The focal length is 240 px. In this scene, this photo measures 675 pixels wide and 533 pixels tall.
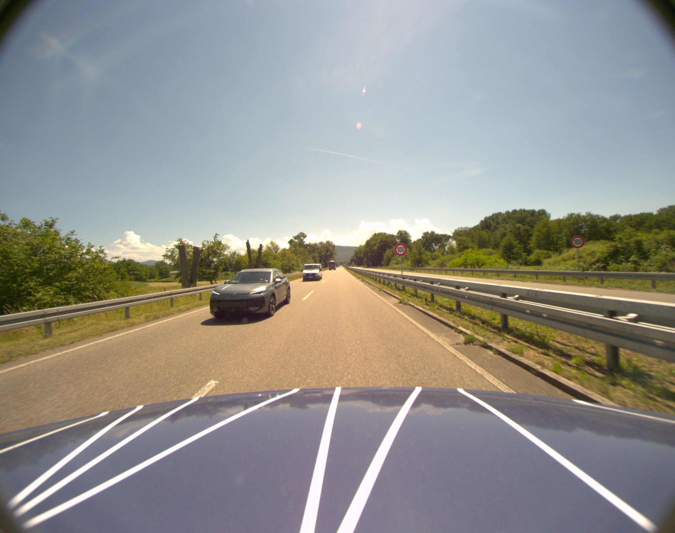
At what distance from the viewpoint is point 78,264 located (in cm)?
1000

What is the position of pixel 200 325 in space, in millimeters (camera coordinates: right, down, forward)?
(-4143, 1706, 7114)

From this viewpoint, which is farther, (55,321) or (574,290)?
(574,290)

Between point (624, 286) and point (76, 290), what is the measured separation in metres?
24.5

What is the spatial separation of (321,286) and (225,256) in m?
29.3

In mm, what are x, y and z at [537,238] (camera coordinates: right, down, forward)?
(66085, -10266, 78691)

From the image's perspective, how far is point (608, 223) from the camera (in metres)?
70.6

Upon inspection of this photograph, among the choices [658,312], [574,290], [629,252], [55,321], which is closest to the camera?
[55,321]

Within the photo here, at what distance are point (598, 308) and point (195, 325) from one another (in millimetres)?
12516

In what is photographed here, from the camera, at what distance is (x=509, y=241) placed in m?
72.7

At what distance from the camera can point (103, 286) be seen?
12737 mm

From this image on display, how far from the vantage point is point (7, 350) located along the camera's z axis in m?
5.00

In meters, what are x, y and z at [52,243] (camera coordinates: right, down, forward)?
(-10.72, -0.94, 8.87)

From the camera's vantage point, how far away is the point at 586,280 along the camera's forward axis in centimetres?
1506

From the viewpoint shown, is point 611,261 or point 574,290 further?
point 611,261

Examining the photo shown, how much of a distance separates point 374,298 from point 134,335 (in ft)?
29.3

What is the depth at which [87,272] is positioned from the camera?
11445 millimetres

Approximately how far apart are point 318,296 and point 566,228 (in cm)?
9083

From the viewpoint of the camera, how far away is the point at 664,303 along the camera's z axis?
7.79 m

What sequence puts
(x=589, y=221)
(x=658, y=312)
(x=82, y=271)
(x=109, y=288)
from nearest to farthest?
(x=658, y=312) < (x=82, y=271) < (x=109, y=288) < (x=589, y=221)

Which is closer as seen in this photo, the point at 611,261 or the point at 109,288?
the point at 109,288

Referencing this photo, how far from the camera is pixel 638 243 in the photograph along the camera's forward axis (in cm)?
1383

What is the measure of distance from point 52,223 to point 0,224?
4.38 ft
